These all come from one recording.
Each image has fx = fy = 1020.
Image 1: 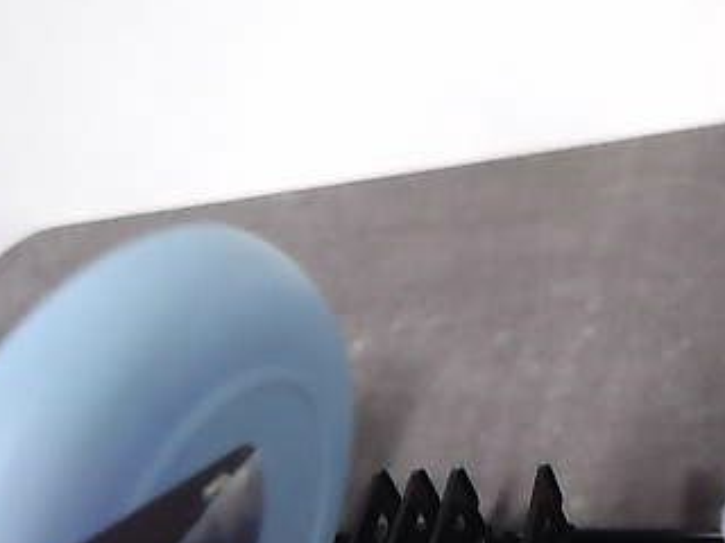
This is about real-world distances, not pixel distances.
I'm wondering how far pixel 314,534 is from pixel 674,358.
Approximately 310 mm.
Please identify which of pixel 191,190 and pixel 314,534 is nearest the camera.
Should be pixel 314,534.
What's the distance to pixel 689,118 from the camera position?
It's about 815 mm away.
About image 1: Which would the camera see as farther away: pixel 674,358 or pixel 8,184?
Pixel 8,184, it's more distant.
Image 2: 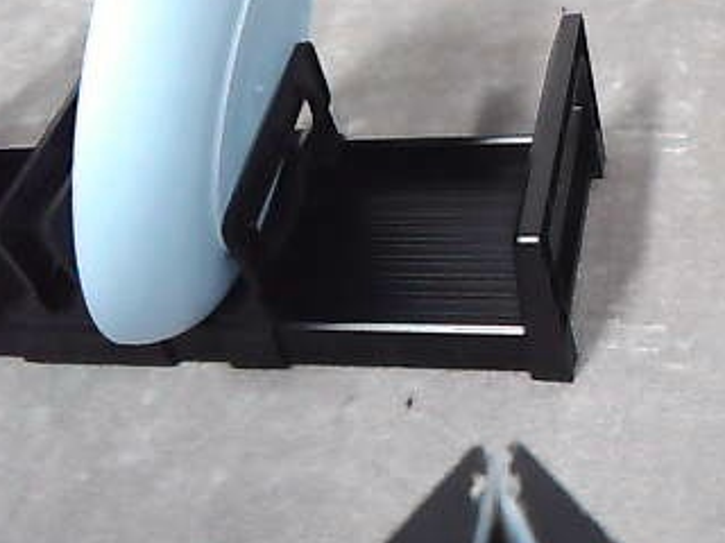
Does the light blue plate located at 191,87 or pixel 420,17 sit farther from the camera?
Pixel 420,17 is deeper.
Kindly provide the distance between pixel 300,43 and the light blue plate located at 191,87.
Somewhere around 128 mm.
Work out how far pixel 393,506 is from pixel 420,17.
My estimate is 286 mm.
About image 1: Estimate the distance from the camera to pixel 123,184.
Its depth is about 1081 mm.
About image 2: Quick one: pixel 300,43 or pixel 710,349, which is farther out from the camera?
Pixel 300,43 is further.
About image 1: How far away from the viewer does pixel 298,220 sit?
It's 950 mm away.
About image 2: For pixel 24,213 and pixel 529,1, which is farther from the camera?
Pixel 529,1, by depth.
